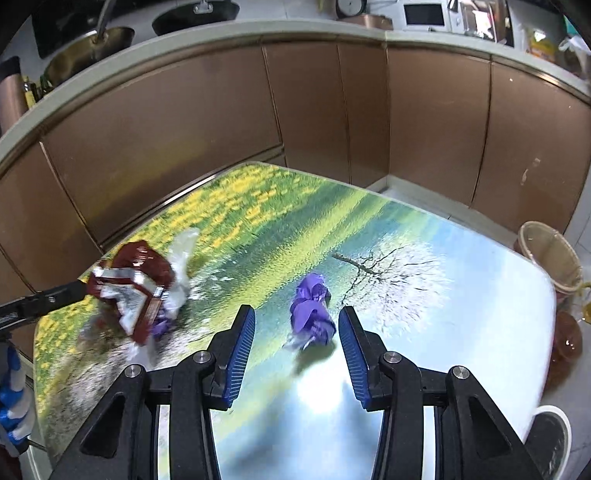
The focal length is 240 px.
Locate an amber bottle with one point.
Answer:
[567,343]

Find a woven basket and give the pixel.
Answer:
[550,258]

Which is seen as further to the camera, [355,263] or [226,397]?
[355,263]

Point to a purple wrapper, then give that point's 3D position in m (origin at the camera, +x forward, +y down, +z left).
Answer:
(310,312), at (0.157, 0.049, -0.010)

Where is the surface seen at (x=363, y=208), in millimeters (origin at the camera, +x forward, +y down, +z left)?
(296, -41, -87)

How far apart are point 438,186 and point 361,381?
1074mm

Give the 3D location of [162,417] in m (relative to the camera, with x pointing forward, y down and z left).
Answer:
(0.133, 0.145, 0.111)

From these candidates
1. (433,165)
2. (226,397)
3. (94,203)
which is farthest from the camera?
(433,165)

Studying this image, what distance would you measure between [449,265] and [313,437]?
0.198m

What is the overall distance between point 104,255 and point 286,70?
0.626 meters

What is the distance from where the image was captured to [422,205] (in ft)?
3.324

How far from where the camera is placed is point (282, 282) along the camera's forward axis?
0.752 ft

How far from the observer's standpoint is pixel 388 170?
3.566ft

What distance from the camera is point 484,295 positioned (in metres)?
0.168

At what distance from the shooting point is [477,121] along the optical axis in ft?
1.969

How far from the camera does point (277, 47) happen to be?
1.594 ft

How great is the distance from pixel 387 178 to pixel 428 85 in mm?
533

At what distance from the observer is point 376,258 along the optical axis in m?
0.231

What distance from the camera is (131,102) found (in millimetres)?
348

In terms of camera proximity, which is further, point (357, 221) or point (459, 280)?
point (357, 221)
